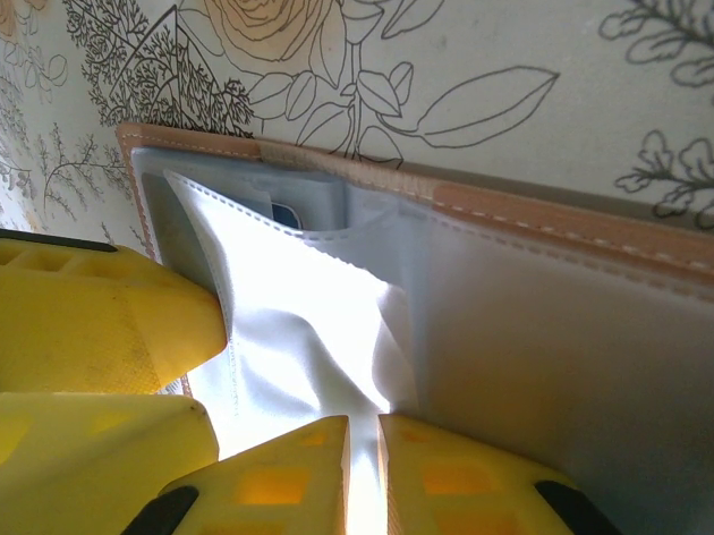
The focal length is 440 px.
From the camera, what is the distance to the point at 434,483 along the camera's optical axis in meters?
0.069

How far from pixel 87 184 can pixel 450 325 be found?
16.0 centimetres

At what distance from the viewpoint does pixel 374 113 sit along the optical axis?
0.070m

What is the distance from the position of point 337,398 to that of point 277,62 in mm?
67

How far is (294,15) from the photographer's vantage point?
7.3cm

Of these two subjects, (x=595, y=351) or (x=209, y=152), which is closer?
(x=595, y=351)

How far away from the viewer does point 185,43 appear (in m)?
0.095

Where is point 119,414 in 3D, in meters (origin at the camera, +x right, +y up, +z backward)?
(-0.036, -0.022, -0.066)

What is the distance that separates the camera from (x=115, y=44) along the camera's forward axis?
0.115 meters

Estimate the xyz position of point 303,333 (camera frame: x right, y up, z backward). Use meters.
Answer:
(-0.011, -0.014, -0.092)

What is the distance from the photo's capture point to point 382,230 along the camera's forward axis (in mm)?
71

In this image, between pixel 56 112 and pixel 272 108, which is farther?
pixel 56 112

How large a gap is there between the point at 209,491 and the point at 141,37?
0.102 meters

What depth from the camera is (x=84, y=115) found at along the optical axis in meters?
0.146

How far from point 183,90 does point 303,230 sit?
0.054 metres

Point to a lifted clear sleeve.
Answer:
[302,324]

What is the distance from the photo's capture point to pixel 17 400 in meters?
0.064

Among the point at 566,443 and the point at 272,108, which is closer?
the point at 566,443
